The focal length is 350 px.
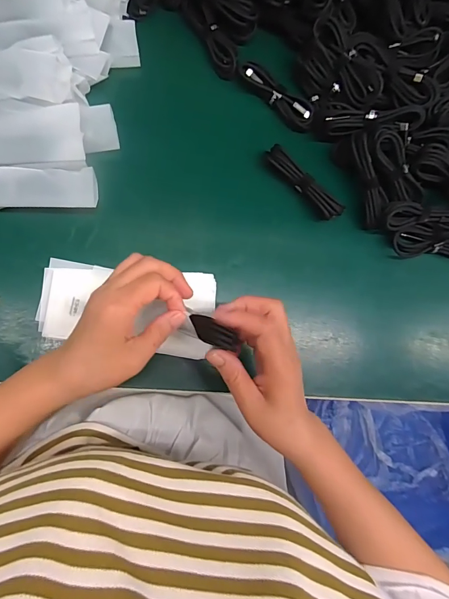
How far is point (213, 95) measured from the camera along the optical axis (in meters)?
0.43

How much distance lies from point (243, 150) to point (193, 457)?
0.36 metres

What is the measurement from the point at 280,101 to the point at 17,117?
11.86 inches

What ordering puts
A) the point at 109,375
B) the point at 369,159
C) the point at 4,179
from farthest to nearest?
the point at 369,159 → the point at 4,179 → the point at 109,375

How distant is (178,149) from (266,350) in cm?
28.6

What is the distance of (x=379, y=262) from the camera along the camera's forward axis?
44.8cm

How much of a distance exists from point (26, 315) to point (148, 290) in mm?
172

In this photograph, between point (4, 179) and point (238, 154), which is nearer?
point (4, 179)

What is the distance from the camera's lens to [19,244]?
0.36m

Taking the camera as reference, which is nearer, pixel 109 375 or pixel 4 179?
pixel 109 375

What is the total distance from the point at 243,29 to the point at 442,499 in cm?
146.5

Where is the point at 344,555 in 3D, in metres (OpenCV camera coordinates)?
(0.078, 0.170, 0.263)

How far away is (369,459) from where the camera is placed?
48.23 inches

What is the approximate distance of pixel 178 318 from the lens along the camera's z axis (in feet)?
0.99

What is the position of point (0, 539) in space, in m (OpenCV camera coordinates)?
(-0.125, 0.131, 0.196)

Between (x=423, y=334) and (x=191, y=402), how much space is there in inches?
11.32

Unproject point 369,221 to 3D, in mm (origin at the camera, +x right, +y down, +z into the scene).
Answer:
(166, -95, 424)

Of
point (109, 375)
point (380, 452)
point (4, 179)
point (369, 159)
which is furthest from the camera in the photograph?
point (380, 452)

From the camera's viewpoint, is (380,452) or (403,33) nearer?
(403,33)

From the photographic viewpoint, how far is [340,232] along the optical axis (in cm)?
43.7

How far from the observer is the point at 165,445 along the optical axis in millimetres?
381

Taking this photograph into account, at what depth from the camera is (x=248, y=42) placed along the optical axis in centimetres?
44.5

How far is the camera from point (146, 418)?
0.39m
